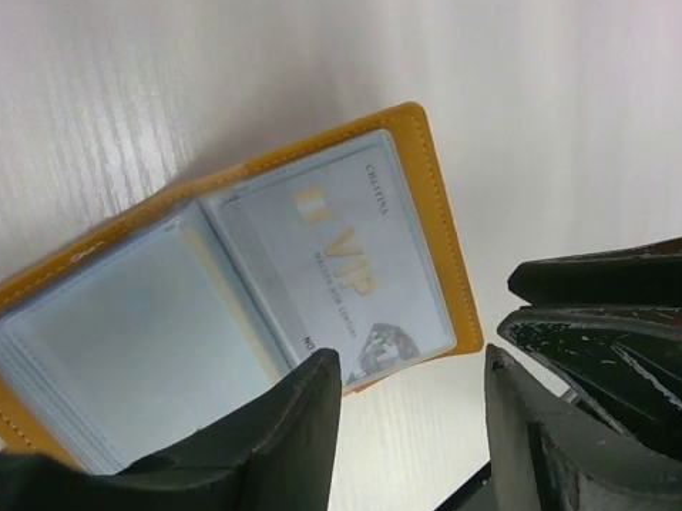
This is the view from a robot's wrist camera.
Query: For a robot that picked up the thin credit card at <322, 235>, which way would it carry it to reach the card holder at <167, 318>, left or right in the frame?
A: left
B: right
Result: A: left
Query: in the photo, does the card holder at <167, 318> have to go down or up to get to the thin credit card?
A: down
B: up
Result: B: up
